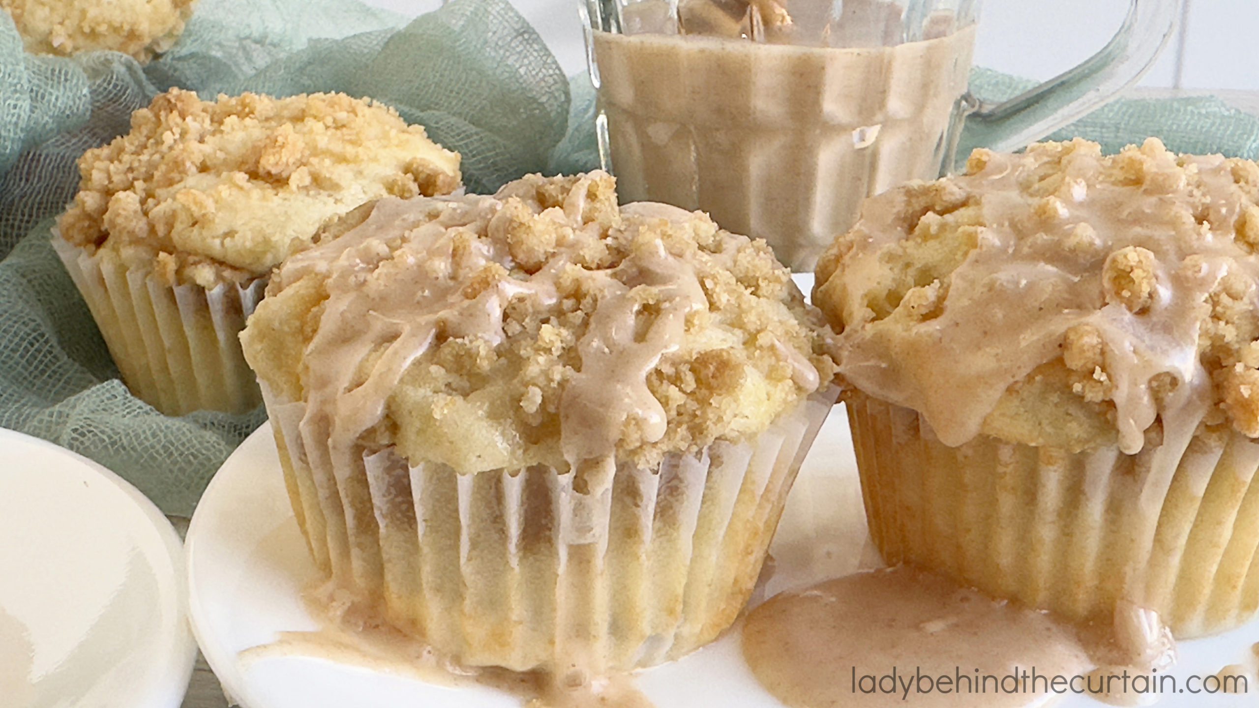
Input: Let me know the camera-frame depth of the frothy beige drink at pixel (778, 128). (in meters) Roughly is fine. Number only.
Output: 0.33
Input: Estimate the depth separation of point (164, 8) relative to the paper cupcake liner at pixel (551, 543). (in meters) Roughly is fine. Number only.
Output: 0.13
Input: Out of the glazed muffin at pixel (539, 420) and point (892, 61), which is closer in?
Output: glazed muffin at pixel (539, 420)
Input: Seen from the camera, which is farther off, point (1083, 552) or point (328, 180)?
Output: point (328, 180)
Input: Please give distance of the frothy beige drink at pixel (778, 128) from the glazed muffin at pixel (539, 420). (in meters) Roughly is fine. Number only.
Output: 0.13
